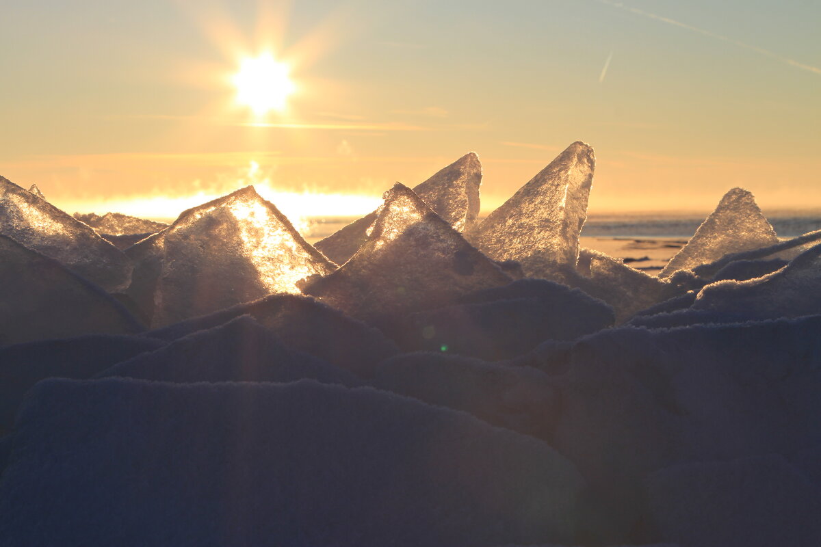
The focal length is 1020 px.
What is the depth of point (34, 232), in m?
2.448
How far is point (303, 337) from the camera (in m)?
1.931
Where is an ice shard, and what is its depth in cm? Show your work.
Pixel: (220, 258)
Endpoints: (131, 286), (302, 238)
Apparent size = √((302 − 131)² + (286 − 238)²) = 178 px
True size ≈ 40.0 cm
Distance = focal length × true size ÷ apparent size = 1020 × 40.0 ÷ 178 = 229.2 cm
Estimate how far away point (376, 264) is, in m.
2.143
